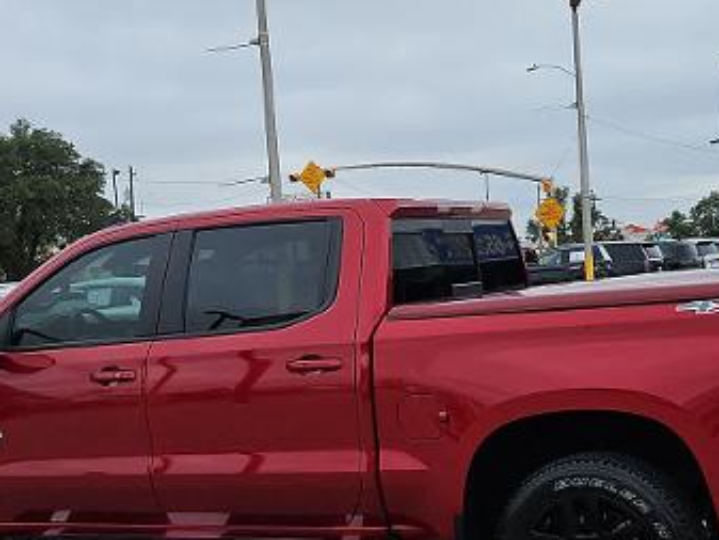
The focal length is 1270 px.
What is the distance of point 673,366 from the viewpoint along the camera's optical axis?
4.46 metres

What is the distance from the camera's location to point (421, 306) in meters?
5.08

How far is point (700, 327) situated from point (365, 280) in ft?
4.61

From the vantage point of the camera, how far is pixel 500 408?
15.6 ft

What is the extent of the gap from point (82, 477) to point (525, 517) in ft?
6.83

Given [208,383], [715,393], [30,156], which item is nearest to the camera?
[715,393]

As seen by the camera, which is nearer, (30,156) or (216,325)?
(216,325)

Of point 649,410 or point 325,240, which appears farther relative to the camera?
point 325,240

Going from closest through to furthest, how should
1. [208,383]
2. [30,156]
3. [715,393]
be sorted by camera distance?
[715,393]
[208,383]
[30,156]

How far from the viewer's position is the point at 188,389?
537cm

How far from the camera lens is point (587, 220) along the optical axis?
37.1m

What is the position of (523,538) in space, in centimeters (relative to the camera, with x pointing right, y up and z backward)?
(63, -102, -477)

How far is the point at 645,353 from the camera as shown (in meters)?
4.51

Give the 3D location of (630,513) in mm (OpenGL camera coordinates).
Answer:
(990, -889, -4576)

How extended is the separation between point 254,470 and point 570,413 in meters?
1.36

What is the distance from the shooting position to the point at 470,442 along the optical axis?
482cm

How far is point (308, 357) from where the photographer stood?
16.8 ft

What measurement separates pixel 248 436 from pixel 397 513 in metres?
0.70

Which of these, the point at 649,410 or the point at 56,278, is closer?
the point at 649,410

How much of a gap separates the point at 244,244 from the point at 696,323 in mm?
2039

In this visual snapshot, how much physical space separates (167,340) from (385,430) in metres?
1.12

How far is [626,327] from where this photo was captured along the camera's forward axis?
4.54 meters

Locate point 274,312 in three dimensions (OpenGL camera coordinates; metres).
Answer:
(-0.36, -0.18, -5.33)
